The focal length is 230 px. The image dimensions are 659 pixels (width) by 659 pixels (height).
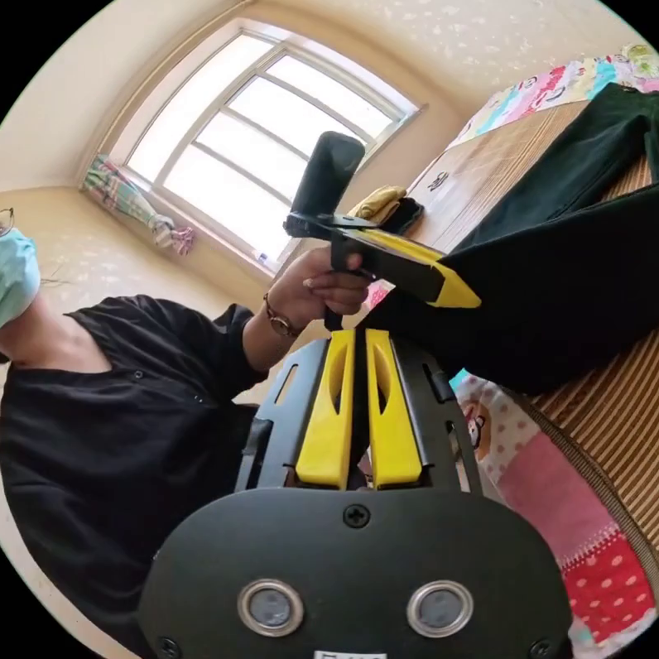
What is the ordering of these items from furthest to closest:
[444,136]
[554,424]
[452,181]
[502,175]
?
[444,136] > [452,181] > [502,175] > [554,424]

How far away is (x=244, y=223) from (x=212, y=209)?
0.320m

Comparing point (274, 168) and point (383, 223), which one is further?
point (274, 168)

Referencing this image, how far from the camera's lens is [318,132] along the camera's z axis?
4.947ft

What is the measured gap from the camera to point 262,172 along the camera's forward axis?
1611mm

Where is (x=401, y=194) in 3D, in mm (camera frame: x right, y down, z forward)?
(235, -471, 703)

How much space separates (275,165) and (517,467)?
2.136 metres

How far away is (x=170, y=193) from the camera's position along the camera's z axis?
1.579m

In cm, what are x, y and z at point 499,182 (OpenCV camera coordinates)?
(38.9, -35.6, 39.1)

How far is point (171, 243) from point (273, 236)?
31.85 inches

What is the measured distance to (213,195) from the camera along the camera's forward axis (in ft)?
5.416

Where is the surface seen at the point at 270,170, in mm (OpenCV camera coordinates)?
(-504, -1263, 1609)

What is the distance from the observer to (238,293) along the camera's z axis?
5.756 feet

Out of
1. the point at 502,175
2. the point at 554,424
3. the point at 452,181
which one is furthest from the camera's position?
the point at 452,181

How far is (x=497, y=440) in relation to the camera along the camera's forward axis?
0.567 ft

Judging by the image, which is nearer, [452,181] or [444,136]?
[452,181]

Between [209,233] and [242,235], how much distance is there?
279 mm

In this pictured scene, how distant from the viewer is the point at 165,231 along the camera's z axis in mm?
1414

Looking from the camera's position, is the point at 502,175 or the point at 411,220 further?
the point at 411,220

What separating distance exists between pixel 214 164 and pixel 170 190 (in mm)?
451

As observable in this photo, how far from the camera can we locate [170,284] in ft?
4.633

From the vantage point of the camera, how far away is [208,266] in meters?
1.672

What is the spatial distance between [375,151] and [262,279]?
1.273 metres
